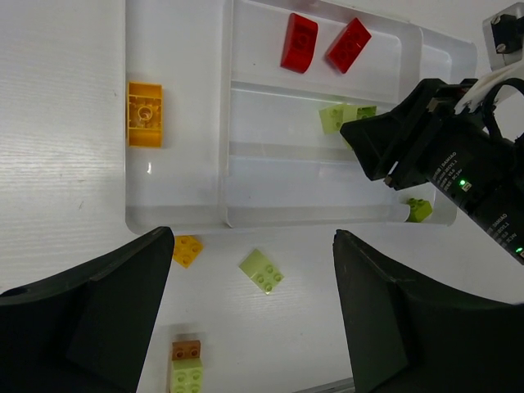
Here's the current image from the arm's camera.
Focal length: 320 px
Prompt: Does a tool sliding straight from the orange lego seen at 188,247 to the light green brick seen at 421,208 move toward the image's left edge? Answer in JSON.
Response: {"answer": "no"}

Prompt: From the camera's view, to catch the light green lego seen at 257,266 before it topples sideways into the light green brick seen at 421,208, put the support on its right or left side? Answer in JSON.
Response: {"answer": "right"}

